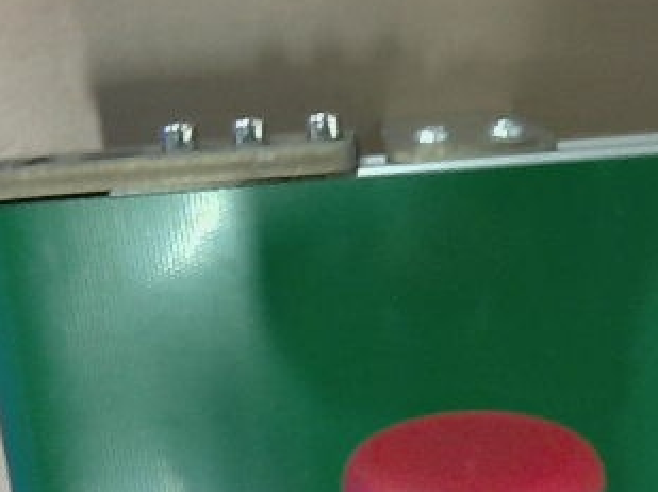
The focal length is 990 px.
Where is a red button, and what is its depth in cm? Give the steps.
Pixel: (461, 484)
Opposite edges: (343, 485), (603, 485)
Size in pixels = 603 − 343 = 260 px
True size ≈ 3.9 cm
Distance from the camera = focal length × true size / size in pixels = 990 × 3.9 / 260 = 14.8 cm
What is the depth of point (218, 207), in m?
0.191
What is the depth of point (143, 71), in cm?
25.3
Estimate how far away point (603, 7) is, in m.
0.253
